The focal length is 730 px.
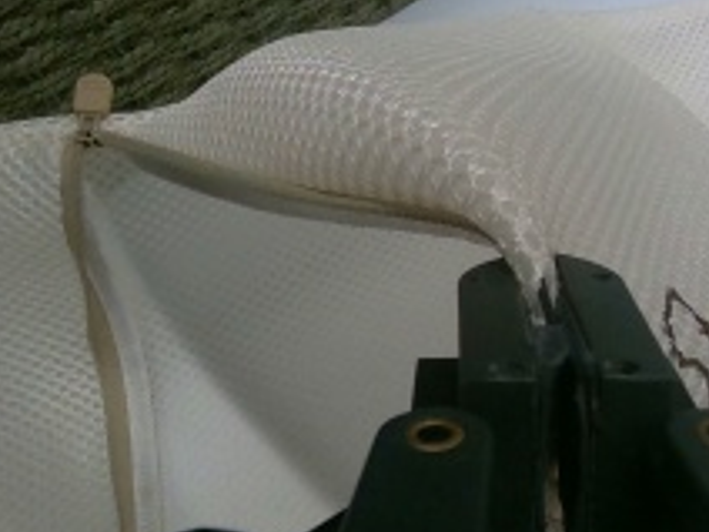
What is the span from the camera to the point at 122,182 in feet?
0.74

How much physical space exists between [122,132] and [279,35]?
0.13 m

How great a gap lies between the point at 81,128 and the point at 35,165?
0.056ft

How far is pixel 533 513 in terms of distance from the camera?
0.08 meters

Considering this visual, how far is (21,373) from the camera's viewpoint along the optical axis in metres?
0.23

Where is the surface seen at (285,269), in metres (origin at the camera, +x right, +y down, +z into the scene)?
(-0.021, 0.001, 0.239)

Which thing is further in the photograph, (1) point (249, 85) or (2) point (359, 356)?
(2) point (359, 356)

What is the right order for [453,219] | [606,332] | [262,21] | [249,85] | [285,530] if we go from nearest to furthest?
1. [606,332]
2. [453,219]
3. [249,85]
4. [285,530]
5. [262,21]

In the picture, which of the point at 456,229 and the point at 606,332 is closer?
the point at 606,332

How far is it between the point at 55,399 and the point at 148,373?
1.02 inches

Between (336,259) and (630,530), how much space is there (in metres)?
0.17

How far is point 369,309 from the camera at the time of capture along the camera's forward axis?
0.24 m

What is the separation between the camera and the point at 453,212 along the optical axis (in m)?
0.13

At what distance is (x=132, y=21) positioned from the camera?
287 millimetres

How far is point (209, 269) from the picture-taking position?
23.6 cm

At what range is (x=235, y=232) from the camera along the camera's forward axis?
23.4cm

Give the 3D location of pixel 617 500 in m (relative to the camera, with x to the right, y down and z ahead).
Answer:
(0.028, 0.025, 0.074)

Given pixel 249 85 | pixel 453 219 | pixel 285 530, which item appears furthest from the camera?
pixel 285 530

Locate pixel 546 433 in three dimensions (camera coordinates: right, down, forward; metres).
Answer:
(0.022, 0.019, 0.082)

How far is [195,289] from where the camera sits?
23.7 centimetres

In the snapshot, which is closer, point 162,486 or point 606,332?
point 606,332

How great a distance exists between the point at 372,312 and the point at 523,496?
164mm

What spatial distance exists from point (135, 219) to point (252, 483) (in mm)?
87
